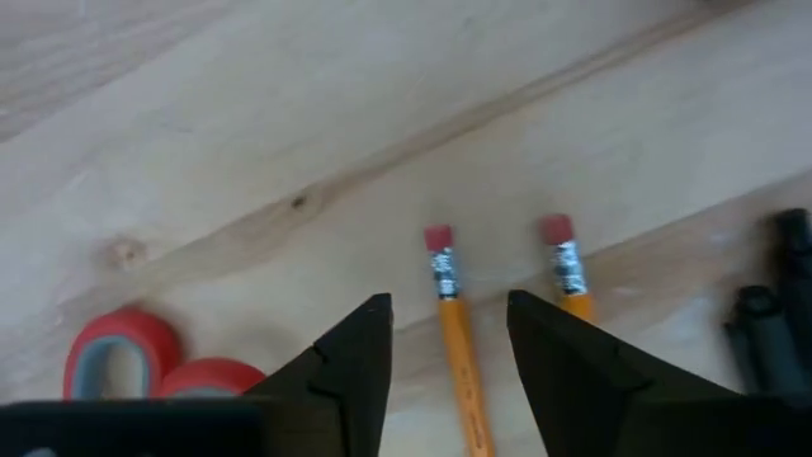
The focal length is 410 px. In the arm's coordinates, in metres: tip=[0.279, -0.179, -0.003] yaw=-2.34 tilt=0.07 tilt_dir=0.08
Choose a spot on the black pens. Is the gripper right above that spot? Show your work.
Black pens: at (774, 316)
Where the gripper would land: (447, 302)
Error right in the image ≈ 0.082 m
Error up in the image ≈ 0.000 m
Image right, in the arm's axes = (cos(yaw), sin(yaw)) = (cos(-2.34), sin(-2.34)) = (-0.696, -0.718)
Image up, in the arm's axes = (-sin(yaw), cos(yaw)) = (0.718, -0.696)
Move = error right × image right + error up × image up = 0.082 × (-0.696, -0.718) + 0.000 × (0.718, -0.696) = (-0.057, -0.059) m
Goal = tip + move = (0.279, -0.179) + (-0.057, -0.059) = (0.222, -0.238) m
Length of the move = √((-0.057)² + (-0.059)²) = 0.082 m
Lined up (within 0.02 m)? 0.082 ≥ 0.02, so no
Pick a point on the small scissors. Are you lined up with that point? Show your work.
Small scissors: at (151, 373)
Where the gripper would land: (447, 302)
Error right in the image ≈ -0.087 m
Error up in the image ≈ -0.024 m
Image right, in the arm's axes = (cos(yaw), sin(yaw)) = (cos(-2.34), sin(-2.34)) = (-0.696, -0.718)
Image up, in the arm's axes = (-sin(yaw), cos(yaw)) = (0.718, -0.696)
Move = error right × image right + error up × image up = -0.087 × (-0.696, -0.718) + (-0.024) × (0.718, -0.696) = (0.043, 0.079) m
Goal = tip + move = (0.279, -0.179) + (0.043, 0.079) = (0.322, -0.100) m
Length of the move = √(0.043² + 0.079²) = 0.090 m
Lined up (within 0.02 m)? 0.090 ≥ 0.02, so no
